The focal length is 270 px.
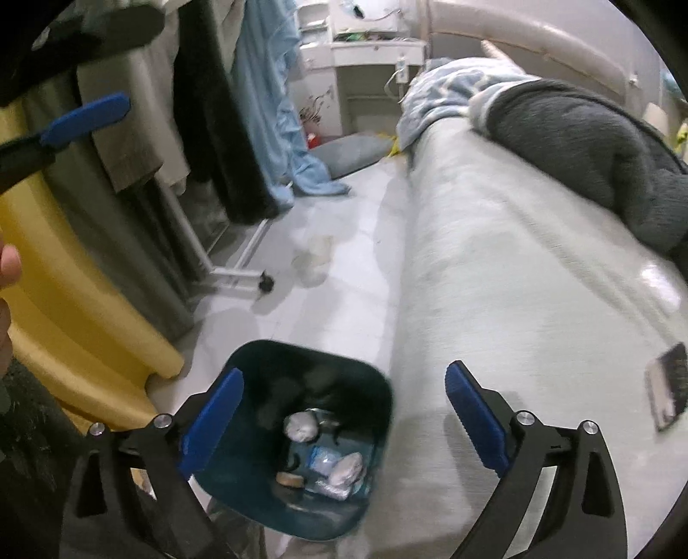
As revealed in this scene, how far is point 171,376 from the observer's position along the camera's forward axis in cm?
59.8

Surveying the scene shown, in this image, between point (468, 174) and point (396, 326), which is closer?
point (468, 174)

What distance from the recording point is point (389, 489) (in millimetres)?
145

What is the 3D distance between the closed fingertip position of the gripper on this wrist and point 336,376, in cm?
24.1

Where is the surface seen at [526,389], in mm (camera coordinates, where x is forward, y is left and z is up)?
(119, -106, -58)

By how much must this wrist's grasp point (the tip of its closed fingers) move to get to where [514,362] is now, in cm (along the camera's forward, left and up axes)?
(0.4, -10.4, -0.8)

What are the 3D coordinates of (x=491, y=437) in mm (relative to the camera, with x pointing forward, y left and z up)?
(67, -48, -48)

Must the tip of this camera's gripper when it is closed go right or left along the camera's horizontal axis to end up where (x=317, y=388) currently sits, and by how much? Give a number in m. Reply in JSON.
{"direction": "left", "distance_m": 0.045}

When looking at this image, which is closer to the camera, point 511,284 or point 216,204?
point 511,284

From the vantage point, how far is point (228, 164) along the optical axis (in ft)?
1.35

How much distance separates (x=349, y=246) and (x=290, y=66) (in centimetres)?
75.1

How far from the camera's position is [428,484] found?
114 mm

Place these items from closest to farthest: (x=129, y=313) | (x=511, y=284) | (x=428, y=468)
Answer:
(x=428, y=468)
(x=511, y=284)
(x=129, y=313)

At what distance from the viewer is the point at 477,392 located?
85 millimetres

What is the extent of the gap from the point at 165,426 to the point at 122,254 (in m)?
0.59

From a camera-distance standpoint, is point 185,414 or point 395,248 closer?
point 185,414

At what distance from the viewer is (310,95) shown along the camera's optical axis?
47.59 inches

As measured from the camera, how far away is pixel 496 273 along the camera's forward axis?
0.604ft

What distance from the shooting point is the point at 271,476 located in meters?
0.43

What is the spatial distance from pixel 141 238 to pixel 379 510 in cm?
74.3

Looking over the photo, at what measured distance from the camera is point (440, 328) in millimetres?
191

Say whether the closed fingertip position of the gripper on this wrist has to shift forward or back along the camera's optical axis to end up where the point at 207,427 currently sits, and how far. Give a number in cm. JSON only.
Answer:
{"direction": "back", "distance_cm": 5.5}

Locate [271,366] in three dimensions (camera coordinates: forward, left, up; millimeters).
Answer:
(367, 106, -112)

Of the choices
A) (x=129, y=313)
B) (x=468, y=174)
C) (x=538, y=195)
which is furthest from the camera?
(x=129, y=313)

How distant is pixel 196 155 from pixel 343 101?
4.247 feet

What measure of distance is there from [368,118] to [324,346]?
1.56 m

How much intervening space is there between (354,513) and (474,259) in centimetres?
49.7
